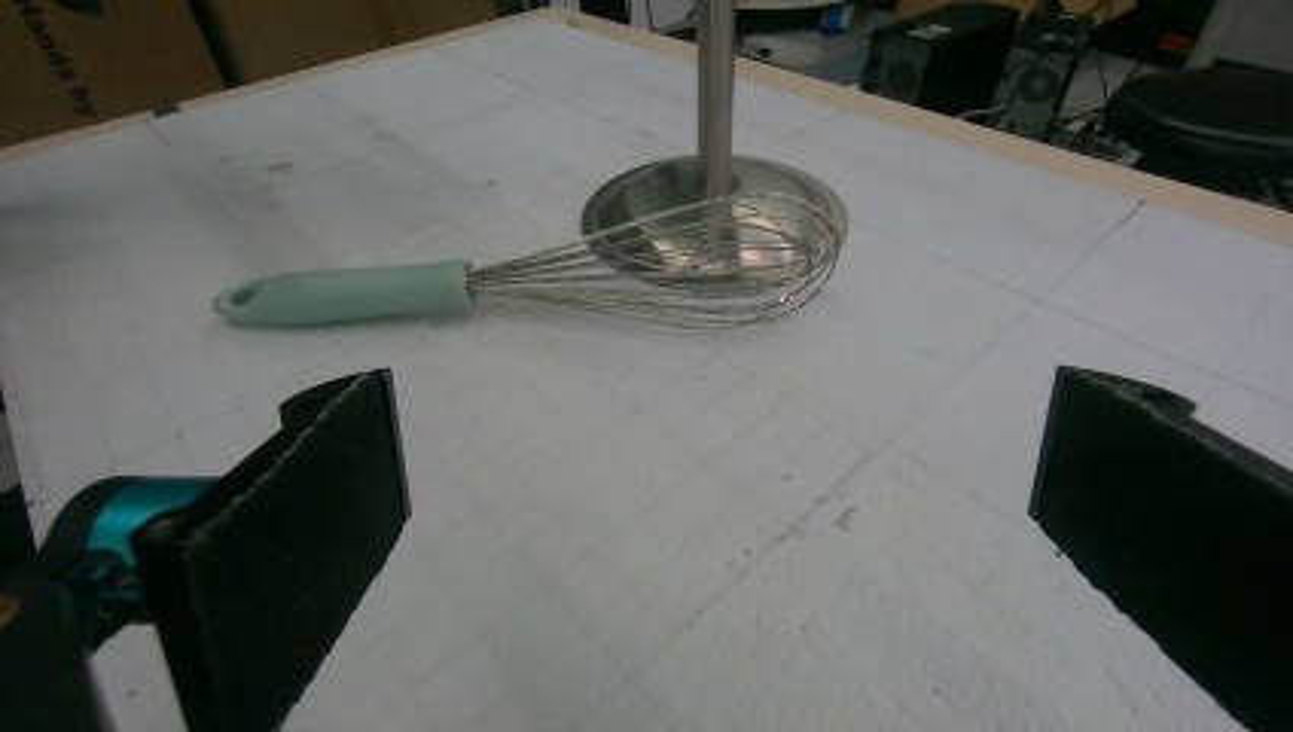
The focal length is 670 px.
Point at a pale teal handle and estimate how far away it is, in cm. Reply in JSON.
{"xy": [324, 297], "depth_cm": 30.4}
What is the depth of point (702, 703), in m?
0.181
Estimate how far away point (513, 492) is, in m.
0.238
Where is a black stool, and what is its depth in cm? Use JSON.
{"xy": [1199, 117], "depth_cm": 90.6}
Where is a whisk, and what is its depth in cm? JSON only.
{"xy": [721, 263], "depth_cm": 33.3}
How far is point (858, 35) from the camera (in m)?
2.688
